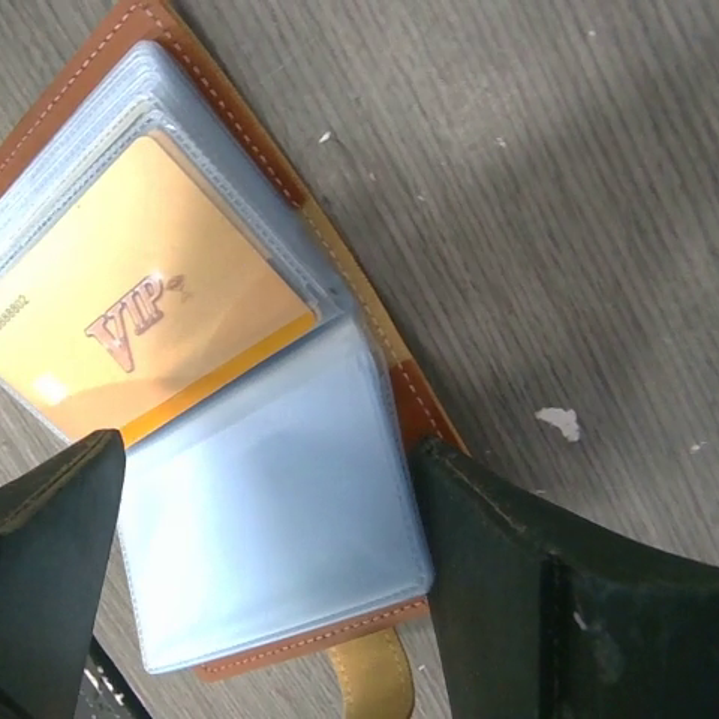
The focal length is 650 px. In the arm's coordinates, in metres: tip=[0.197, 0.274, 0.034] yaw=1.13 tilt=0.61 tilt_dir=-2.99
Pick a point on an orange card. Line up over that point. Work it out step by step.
Orange card: pixel (143, 306)
Spot straight below the gripper: (260, 445)
Gap right in the image: about -0.032 m
Gap up in the image: about 0.029 m
Image right, in the arm's axes = (cos(yaw), sin(yaw)) = (cos(1.13), sin(1.13)) = (0.427, 0.904)
Image up, in the arm's axes = (-sin(yaw), cos(yaw)) = (-0.904, 0.427)
Move = gap right * image right + gap up * image up = -0.032 * (0.427, 0.904) + 0.029 * (-0.904, 0.427) = (-0.040, -0.017) m
Target = tip + move = (0.197, 0.274) + (-0.040, -0.017) = (0.157, 0.257) m
Length of the move = sqrt((-0.040)^2 + (-0.017)^2) = 0.043 m
Lined up before the move (within 0.02 m)? 0.043 >= 0.02, so no
